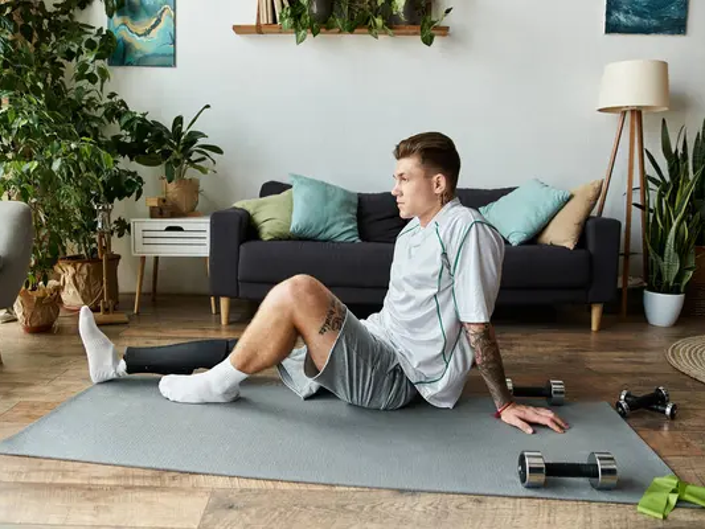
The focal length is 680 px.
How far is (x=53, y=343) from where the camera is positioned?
10.2ft

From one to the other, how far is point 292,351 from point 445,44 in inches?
110

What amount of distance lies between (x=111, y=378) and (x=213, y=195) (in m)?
2.20

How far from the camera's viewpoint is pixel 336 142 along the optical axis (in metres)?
4.40

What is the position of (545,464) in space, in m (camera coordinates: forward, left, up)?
(1.65, -0.46, -0.48)

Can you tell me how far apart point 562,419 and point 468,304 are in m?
0.60

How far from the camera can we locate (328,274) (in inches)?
139

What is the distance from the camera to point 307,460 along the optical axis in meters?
1.82

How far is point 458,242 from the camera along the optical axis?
1906 millimetres

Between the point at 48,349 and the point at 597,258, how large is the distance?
8.83 feet

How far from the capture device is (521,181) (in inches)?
174

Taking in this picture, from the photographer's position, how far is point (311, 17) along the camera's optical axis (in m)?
4.12

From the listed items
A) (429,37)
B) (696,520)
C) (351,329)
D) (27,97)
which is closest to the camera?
(696,520)

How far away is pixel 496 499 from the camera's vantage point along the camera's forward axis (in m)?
1.65

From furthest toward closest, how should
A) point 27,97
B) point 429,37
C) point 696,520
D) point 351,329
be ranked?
point 429,37 > point 27,97 > point 351,329 > point 696,520

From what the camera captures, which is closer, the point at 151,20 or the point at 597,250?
the point at 597,250

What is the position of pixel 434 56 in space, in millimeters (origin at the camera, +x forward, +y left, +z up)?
(4314, -517, 1314)

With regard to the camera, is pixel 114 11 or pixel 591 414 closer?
pixel 591 414

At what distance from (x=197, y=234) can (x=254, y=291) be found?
538mm

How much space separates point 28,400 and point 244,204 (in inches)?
70.8

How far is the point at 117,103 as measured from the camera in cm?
407

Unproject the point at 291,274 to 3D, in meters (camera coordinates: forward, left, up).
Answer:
(3.52, 0.31, -0.05)

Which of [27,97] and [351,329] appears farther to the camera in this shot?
[27,97]
